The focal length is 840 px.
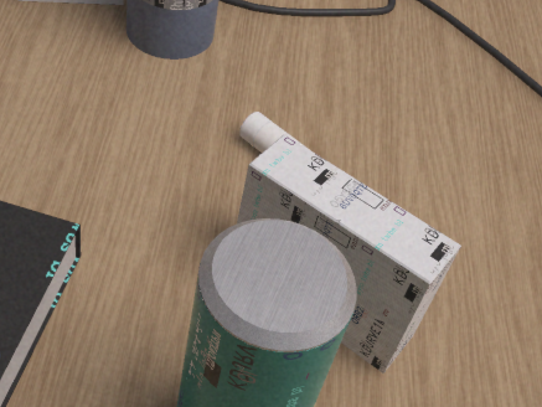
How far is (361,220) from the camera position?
376mm

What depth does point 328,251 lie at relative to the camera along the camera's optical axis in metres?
0.29

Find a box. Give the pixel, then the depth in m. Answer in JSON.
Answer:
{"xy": [365, 235], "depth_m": 0.371}

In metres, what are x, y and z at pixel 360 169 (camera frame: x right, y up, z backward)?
(0.053, 0.020, -0.506)

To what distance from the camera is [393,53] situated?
58.3 centimetres

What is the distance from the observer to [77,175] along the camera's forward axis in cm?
46.7

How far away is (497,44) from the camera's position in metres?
0.61

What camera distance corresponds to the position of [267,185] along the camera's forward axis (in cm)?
38.9

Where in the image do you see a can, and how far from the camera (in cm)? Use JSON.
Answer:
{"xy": [258, 350], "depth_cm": 26.7}

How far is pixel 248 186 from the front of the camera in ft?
1.31

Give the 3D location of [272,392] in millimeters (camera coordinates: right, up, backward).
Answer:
(0, -63, -286)

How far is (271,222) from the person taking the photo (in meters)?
0.29
